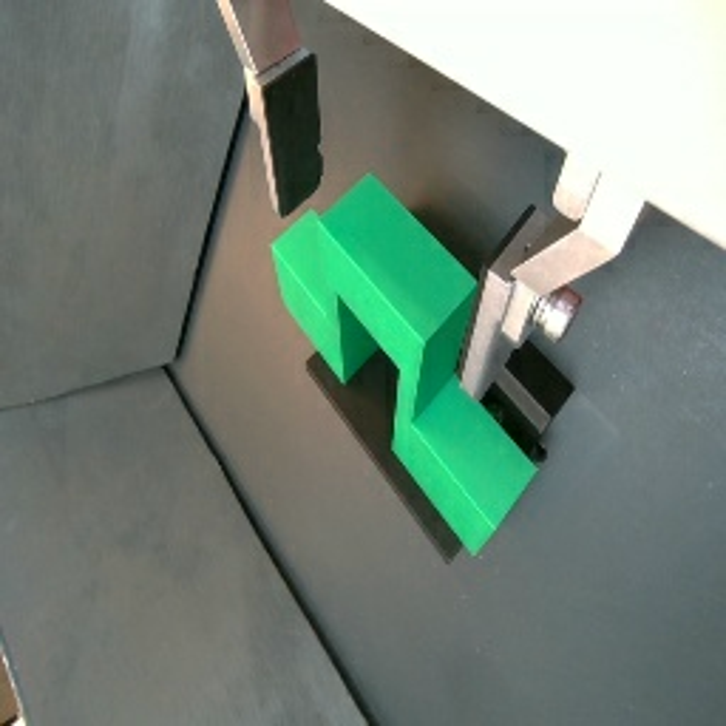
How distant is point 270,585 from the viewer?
35.5cm

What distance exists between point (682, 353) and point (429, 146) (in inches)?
5.69

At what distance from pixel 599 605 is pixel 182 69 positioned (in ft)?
1.179

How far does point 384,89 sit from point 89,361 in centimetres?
32.9

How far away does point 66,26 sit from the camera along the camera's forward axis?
0.969ft

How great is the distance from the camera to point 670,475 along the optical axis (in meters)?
0.197

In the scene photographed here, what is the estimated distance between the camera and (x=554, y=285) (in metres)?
0.097

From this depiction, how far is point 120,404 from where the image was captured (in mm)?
421

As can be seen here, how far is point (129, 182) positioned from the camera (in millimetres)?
341

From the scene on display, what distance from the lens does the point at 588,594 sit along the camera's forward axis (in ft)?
0.735

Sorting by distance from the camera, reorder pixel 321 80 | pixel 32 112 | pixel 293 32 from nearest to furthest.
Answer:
pixel 293 32, pixel 321 80, pixel 32 112

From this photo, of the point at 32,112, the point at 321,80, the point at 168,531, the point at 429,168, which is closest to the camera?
the point at 429,168

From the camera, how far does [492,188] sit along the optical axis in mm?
229

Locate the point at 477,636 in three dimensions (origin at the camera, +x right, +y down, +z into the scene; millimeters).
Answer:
(74, 124, 265)

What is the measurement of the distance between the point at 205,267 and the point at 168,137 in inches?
3.31

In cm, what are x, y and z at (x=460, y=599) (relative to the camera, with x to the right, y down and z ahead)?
(6.5, 10.9, 26.9)

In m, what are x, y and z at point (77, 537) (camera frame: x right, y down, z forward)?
(-0.239, 0.113, 0.379)

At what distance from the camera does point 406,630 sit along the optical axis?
0.296 m

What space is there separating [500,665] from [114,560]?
1.015ft

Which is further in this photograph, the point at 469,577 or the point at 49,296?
the point at 49,296

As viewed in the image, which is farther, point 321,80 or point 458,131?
point 321,80

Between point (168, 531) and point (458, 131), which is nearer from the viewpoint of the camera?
point (458, 131)

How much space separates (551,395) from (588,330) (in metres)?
0.037
